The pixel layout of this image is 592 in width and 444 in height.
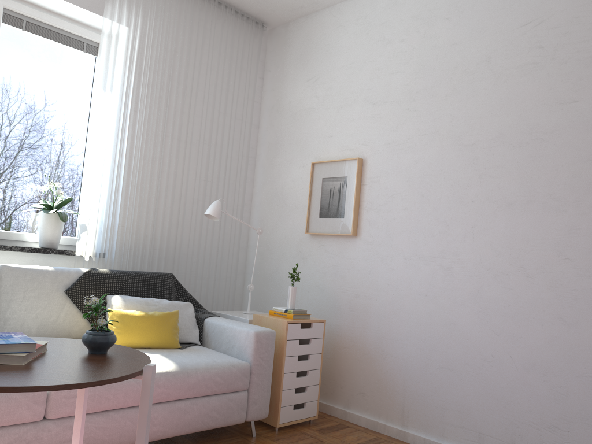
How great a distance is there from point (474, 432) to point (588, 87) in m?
1.86

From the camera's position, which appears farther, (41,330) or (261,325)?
(261,325)

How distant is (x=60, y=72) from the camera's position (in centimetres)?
337

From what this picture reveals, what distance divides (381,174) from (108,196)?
69.2 inches

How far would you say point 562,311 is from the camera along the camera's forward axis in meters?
2.49

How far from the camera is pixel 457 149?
2978mm

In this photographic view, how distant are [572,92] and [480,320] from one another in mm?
1257

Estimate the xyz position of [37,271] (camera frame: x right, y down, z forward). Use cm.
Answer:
(-138, 22, 274)

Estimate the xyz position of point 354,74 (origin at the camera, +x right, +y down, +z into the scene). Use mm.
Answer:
(407, -1098, 3593)

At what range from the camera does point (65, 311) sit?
2.76 metres

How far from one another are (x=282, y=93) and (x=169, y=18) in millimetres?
1019

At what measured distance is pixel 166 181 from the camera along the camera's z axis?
3552 mm

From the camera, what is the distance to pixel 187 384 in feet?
8.05

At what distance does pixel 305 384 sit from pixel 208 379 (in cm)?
77

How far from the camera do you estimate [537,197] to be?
2635mm

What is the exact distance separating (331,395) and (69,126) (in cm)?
250

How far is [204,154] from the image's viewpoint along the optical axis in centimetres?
380

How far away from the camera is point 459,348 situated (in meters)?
2.84

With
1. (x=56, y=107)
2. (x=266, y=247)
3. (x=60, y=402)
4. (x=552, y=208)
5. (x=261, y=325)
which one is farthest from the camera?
(x=266, y=247)

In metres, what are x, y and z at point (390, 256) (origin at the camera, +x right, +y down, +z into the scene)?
(0.59, 0.16, 3.22)

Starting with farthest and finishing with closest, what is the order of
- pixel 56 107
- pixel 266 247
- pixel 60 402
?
pixel 266 247, pixel 56 107, pixel 60 402

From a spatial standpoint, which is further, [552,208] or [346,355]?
[346,355]

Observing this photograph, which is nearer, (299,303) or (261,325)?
(261,325)
